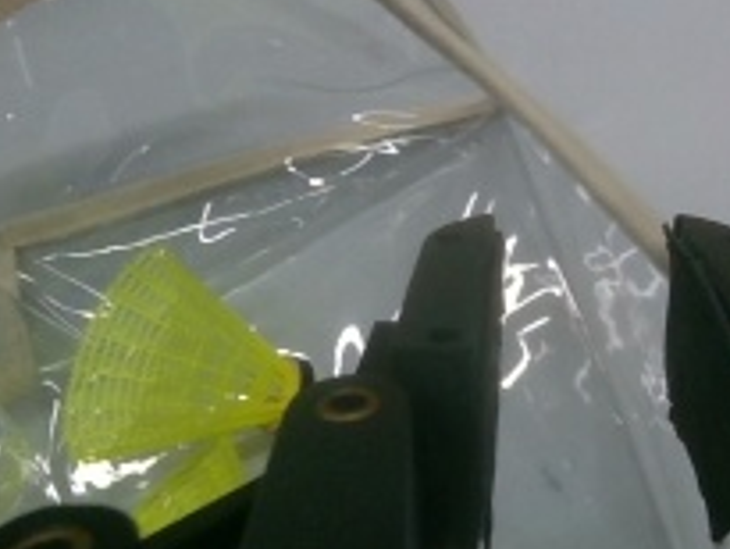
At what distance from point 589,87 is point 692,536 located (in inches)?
7.69

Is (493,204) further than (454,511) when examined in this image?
Yes

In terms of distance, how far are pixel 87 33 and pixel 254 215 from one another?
9.8cm

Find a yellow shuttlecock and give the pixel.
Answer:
(176, 358)

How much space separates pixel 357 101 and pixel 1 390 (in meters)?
0.165

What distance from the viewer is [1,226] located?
0.303 meters

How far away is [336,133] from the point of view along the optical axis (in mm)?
320

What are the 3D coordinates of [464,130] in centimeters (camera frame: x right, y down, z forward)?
(4.3, -6.2, 32.6)

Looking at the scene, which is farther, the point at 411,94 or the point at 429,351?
the point at 411,94

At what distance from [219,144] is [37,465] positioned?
0.130 m

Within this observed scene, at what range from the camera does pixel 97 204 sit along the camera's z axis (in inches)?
12.19

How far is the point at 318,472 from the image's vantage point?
66 millimetres

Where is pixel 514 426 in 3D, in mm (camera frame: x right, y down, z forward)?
(57, 57, 290)

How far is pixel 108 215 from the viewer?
30.9 centimetres

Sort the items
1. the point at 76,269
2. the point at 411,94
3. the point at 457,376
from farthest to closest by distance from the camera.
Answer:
the point at 411,94, the point at 76,269, the point at 457,376

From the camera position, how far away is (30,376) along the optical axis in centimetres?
29.1

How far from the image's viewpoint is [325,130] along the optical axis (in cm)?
32.0

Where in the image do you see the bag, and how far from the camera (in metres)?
(290, 76), 0.327 metres

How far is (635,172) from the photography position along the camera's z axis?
0.326m
